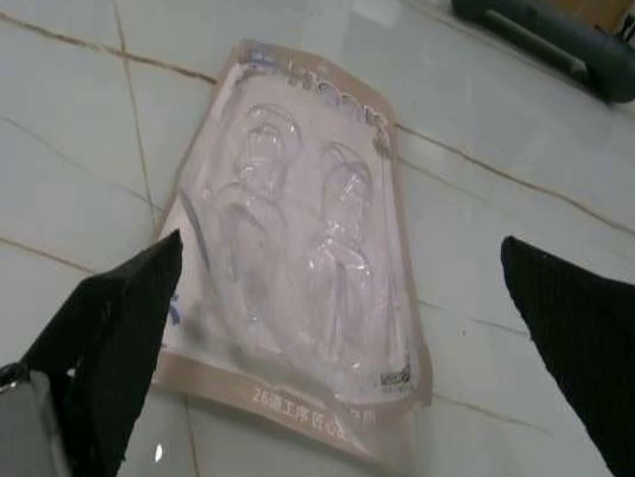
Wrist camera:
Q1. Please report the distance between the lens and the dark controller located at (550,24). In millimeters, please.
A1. 411 mm

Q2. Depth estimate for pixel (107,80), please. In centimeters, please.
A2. 18.9 cm

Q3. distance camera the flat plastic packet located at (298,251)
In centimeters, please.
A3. 16.7 cm

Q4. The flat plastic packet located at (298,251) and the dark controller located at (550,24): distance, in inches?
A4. 15.3 in

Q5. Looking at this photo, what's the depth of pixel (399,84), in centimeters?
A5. 29.0 cm

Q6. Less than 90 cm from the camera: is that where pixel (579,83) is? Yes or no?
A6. Yes

